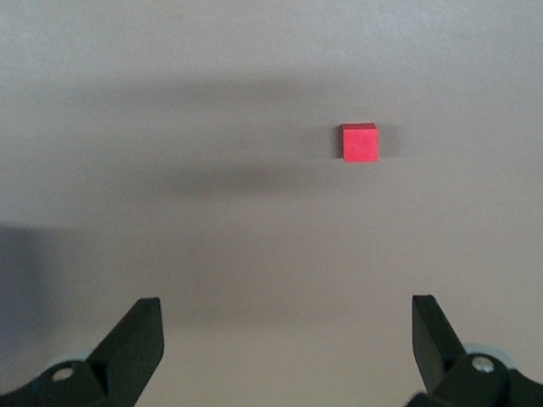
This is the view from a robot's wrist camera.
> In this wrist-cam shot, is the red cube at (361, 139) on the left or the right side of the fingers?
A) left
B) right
B
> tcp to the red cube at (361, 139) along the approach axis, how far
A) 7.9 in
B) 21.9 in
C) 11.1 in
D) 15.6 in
C
